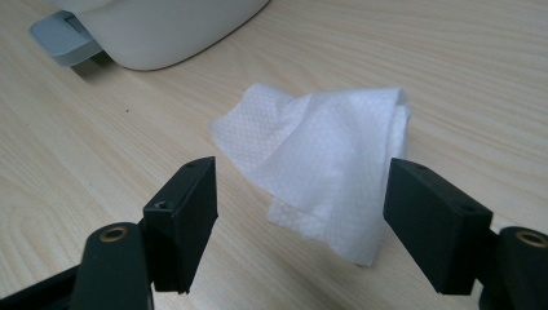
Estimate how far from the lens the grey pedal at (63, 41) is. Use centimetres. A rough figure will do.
Approx. 21 centimetres.
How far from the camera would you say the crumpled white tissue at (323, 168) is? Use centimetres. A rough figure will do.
Approx. 15 centimetres.
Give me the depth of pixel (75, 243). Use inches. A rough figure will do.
Approx. 6 inches.
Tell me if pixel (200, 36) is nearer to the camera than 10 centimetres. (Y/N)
N.
